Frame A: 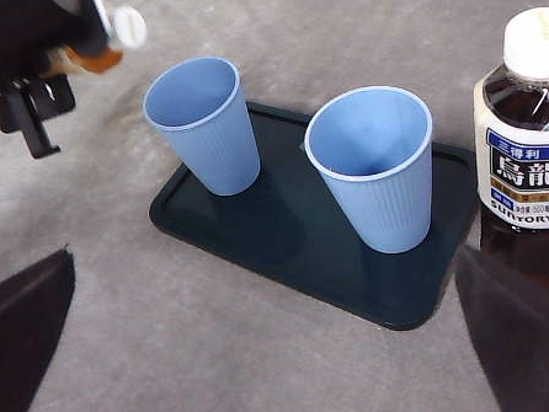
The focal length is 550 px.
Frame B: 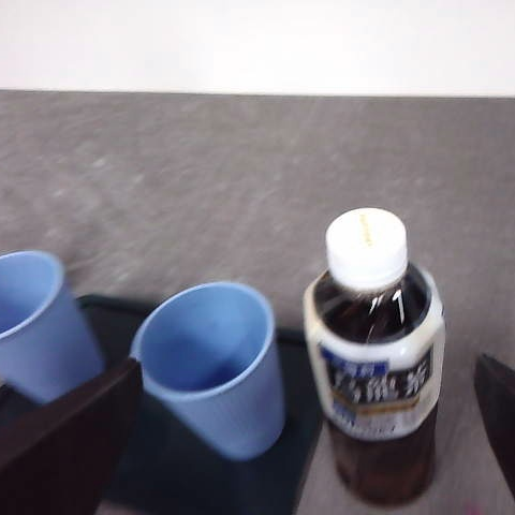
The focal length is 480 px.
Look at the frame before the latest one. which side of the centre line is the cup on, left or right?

right

